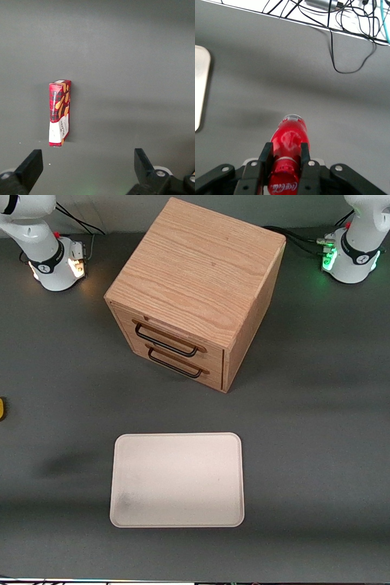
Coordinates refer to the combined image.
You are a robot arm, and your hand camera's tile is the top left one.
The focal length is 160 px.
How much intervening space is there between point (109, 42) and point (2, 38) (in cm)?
34.1

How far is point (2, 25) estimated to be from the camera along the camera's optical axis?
0.493 m

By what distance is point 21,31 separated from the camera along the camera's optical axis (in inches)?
19.53

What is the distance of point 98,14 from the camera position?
1.572 ft

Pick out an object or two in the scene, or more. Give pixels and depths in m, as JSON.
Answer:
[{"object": "bench", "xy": [150, 60], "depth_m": 0.510}]

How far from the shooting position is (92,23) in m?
0.486

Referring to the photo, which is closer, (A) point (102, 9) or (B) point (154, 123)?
(A) point (102, 9)

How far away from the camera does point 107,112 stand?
1.828 feet

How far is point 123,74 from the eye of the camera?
523 millimetres

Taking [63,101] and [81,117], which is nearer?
[63,101]

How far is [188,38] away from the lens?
491mm

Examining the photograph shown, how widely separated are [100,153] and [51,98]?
11.41 inches

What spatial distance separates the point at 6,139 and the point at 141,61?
566 millimetres

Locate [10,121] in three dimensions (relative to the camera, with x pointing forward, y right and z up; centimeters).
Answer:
(56.8, -31.5, -8.8)

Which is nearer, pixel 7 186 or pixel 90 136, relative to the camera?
pixel 7 186

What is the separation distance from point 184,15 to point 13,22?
0.523 m

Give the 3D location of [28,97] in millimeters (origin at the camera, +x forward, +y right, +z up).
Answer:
(545, -236, -1)

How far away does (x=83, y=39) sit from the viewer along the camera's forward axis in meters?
0.499
